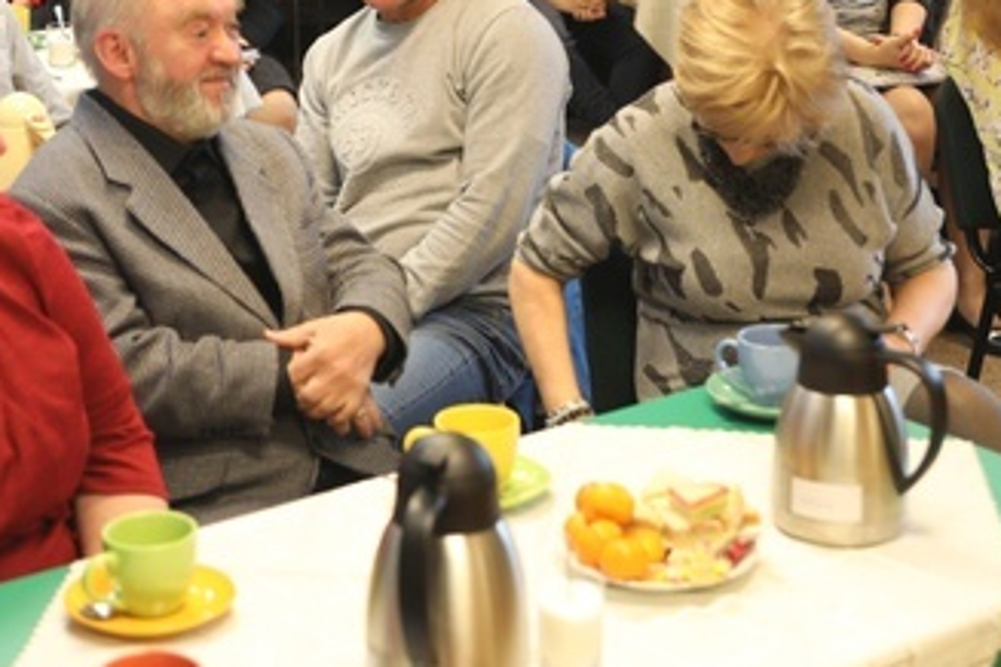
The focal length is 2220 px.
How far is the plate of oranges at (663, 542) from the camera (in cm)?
216.8
